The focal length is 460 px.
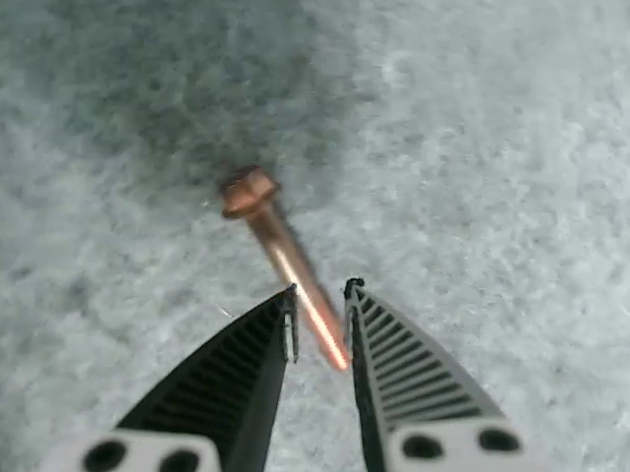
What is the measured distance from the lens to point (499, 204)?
0.567 feet

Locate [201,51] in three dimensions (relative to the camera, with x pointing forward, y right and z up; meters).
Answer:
(0.137, -0.034, 0.055)

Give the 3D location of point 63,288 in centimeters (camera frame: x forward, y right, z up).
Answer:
(13.5, -7.3, -1.5)

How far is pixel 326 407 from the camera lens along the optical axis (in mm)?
165

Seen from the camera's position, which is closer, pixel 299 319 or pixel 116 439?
pixel 116 439

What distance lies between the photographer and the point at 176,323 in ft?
0.478

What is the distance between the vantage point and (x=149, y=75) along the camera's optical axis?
134 millimetres

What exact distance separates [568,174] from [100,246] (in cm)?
17.1

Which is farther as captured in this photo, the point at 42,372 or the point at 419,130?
the point at 419,130

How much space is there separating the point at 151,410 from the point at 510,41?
0.535 ft

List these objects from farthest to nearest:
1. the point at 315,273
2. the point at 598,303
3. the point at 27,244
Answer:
the point at 598,303 > the point at 315,273 > the point at 27,244

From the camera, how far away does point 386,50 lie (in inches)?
5.93

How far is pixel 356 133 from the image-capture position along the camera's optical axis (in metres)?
0.152

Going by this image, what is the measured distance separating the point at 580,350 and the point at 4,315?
0.696ft

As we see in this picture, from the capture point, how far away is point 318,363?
6.35 inches

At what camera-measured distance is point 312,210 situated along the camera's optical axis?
0.500 ft

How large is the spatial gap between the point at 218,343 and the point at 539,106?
0.476 ft

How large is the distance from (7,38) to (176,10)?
4.5 centimetres

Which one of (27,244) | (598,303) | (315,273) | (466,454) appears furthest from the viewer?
(598,303)

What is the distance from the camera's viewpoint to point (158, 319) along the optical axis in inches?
5.67

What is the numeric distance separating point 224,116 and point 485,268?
110 mm

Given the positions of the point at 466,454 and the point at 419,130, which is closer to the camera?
the point at 466,454

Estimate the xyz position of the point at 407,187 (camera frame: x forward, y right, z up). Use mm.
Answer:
(161, 32, 17)
